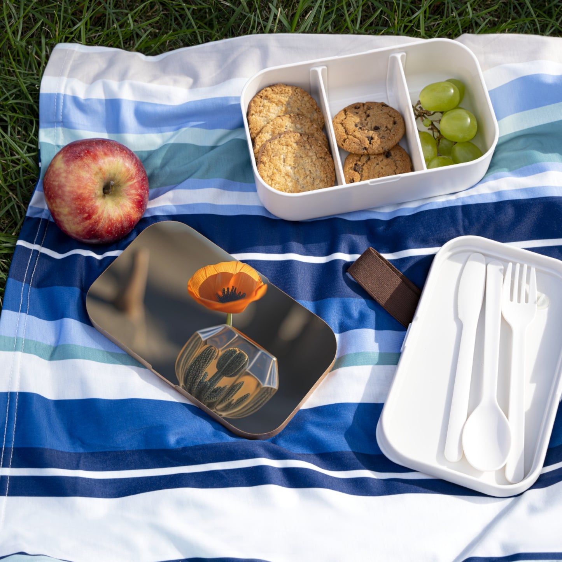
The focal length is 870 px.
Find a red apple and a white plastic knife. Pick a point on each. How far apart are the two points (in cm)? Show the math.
Red apple: pixel (95, 190), depth ≈ 62.8 cm
White plastic knife: pixel (464, 349), depth ≈ 60.4 cm
Difference across the image ≈ 28.4 cm
Depth difference = 62.8 - 60.4 = 2.4 cm
Straight-line distance = √(difference across the image² + depth difference²) = √(28.4² + 2.4²) = 28.5 cm
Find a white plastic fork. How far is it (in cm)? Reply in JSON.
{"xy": [518, 324], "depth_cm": 60.6}
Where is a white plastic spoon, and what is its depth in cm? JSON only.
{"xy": [487, 411], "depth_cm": 58.7}
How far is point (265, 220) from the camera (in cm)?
66.2
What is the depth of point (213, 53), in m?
0.70
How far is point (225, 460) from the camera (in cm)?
60.2
